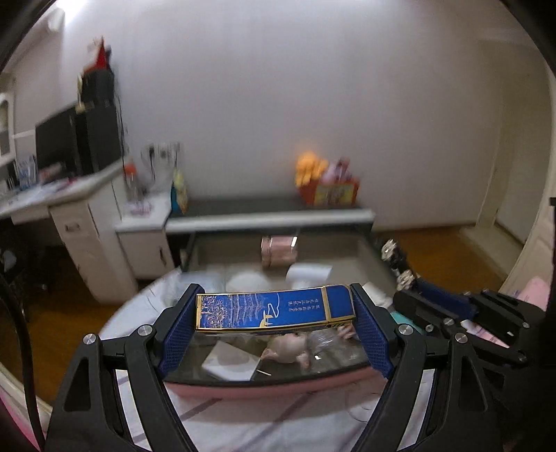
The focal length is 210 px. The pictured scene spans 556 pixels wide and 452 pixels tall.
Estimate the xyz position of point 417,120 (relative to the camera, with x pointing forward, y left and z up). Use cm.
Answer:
(121.5, -110.5, 83.4)

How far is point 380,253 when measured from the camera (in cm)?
27.7

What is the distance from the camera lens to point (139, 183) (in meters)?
1.101

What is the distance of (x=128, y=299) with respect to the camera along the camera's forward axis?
0.954m

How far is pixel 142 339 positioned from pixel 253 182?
128.1cm

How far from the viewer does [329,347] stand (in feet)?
0.676

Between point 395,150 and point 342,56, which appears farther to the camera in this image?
point 395,150

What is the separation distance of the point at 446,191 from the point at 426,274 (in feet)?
3.278

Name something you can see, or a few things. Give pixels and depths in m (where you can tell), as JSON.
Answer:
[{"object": "pale figurine", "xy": [290, 349], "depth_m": 0.177}, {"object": "dark glass-fronted tray", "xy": [278, 365]}, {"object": "pink box", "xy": [280, 249], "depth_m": 0.297}, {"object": "white desk", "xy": [80, 216]}, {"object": "white card", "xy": [233, 360], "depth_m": 0.173}]

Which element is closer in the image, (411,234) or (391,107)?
(391,107)

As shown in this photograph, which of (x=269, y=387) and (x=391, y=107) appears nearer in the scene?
(x=269, y=387)

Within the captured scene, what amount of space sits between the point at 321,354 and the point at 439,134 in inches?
78.69

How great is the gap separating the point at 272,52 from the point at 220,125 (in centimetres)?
53.6

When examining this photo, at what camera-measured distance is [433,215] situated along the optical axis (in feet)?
5.679

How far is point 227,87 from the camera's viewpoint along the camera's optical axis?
3.203ft

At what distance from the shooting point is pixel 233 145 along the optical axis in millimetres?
1157

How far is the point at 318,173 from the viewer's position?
112.4 centimetres

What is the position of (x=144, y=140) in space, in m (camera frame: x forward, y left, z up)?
(1.024, 0.767, 0.529)
